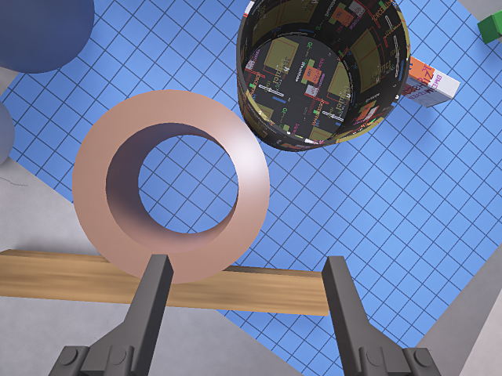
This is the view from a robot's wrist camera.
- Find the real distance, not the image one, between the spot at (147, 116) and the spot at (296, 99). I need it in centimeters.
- approx. 10.9 cm
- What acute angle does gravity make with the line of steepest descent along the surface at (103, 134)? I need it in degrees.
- approx. 90°
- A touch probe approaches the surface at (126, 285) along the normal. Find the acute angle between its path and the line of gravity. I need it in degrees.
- approx. 0°
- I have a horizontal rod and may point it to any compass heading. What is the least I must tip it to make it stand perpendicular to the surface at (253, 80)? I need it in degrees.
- approx. 90°
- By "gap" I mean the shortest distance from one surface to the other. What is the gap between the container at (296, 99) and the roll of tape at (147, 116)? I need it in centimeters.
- approx. 0.6 cm
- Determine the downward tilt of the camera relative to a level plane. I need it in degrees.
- approx. 85°
